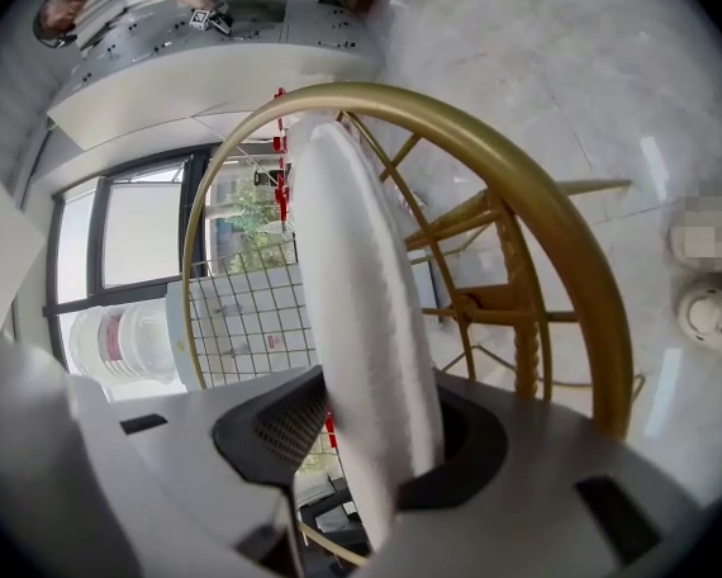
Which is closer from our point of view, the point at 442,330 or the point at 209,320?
the point at 209,320

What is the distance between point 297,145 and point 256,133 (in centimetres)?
62.6

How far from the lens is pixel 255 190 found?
1.231m

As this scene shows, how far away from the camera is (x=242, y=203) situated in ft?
3.896

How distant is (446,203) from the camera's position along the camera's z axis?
0.523 meters

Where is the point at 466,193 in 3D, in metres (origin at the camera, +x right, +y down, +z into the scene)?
(0.295, -0.261, 0.452)

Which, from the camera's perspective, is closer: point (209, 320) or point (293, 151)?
point (209, 320)

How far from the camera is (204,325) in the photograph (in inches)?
14.90

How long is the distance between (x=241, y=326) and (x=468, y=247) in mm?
644

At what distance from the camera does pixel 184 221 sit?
2.684 ft

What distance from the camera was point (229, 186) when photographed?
1.127 m

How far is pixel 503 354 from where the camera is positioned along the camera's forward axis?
450 mm

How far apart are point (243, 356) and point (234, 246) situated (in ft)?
3.408

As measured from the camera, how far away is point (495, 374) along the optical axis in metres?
0.468

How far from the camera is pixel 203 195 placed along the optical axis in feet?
0.626

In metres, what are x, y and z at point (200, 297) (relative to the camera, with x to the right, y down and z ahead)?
(-0.386, 0.025, 0.379)

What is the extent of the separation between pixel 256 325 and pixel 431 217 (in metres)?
0.616

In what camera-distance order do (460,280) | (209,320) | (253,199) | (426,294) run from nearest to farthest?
(209,320), (460,280), (426,294), (253,199)

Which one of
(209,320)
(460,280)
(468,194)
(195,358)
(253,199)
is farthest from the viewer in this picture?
(253,199)

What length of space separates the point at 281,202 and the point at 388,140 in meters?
0.537

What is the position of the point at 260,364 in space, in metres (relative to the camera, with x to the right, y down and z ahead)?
(-0.253, 0.194, 0.436)

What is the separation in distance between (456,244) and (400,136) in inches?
19.87

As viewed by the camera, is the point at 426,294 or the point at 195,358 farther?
the point at 426,294
